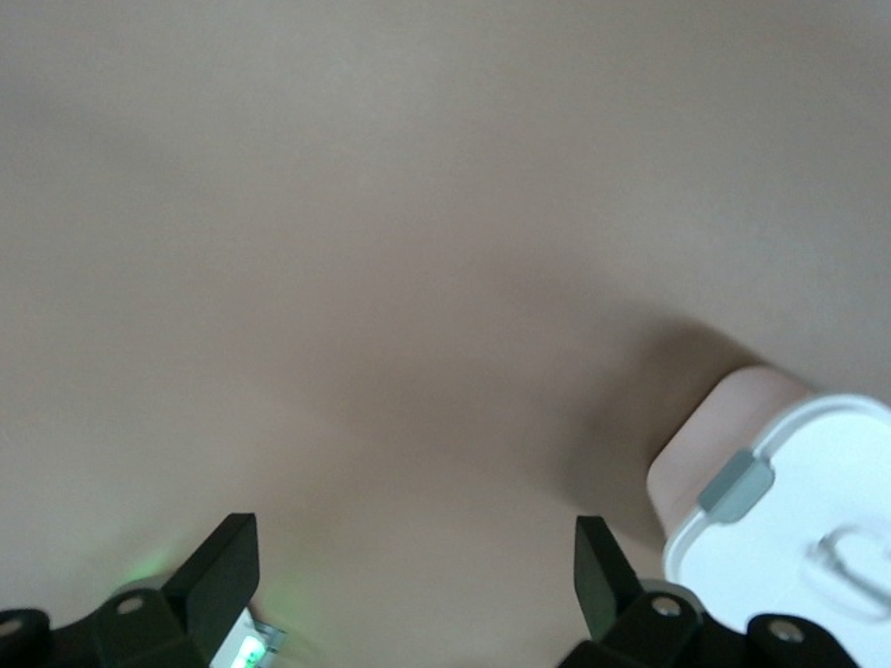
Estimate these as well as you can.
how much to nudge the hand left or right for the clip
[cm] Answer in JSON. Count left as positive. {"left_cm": -24.4}
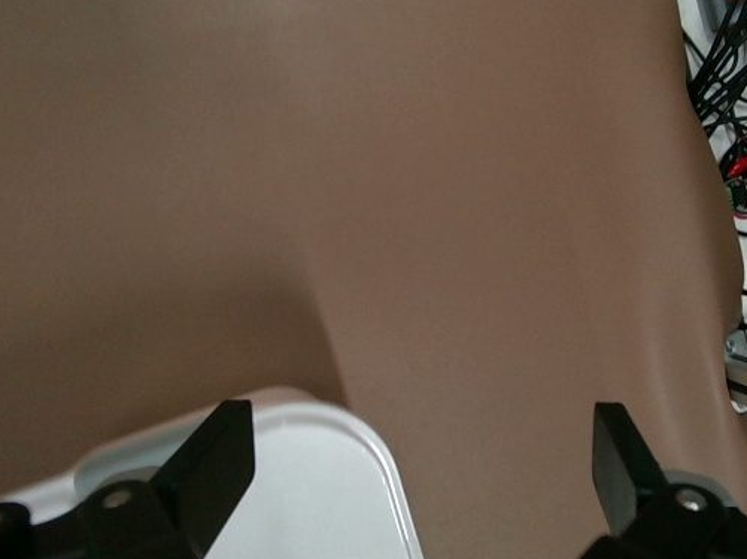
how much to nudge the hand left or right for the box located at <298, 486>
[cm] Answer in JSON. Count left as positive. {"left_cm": 7.7}
